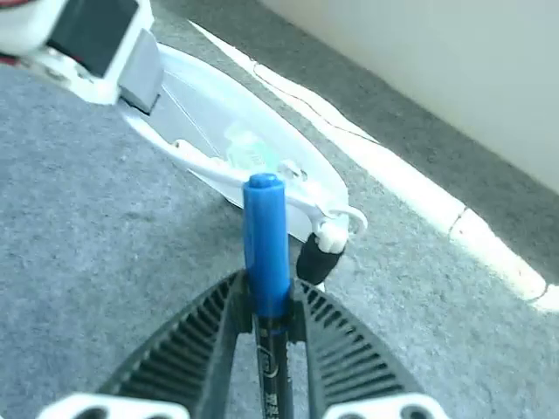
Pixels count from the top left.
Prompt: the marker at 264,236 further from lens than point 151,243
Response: No

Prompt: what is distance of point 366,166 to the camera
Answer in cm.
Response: The camera is 42.8 cm from point 366,166.

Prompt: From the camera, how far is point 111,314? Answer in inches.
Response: Approximately 12.0 in.

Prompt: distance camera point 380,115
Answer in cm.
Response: About 48.1 cm.

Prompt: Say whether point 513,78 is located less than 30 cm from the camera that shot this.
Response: No

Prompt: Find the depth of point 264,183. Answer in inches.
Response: Point 264,183 sits about 4.5 in away.

